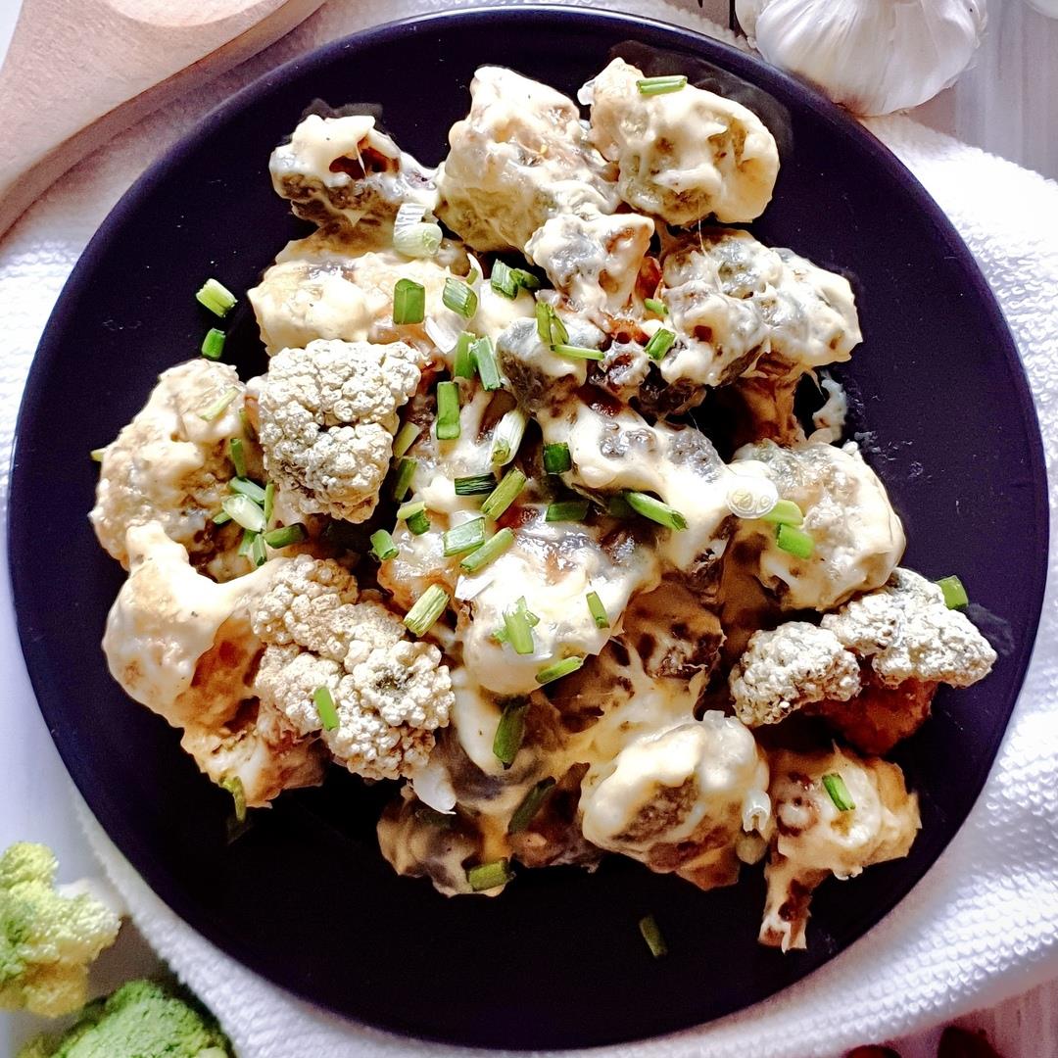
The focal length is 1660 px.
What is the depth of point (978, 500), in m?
0.42
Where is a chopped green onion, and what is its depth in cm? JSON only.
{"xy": [655, 510], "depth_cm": 37.0}
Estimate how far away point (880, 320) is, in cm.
41.8
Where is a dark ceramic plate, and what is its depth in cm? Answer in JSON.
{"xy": [329, 830], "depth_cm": 42.1}
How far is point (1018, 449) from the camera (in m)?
0.41
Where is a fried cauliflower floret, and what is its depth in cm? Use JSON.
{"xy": [204, 666], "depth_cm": 39.1}
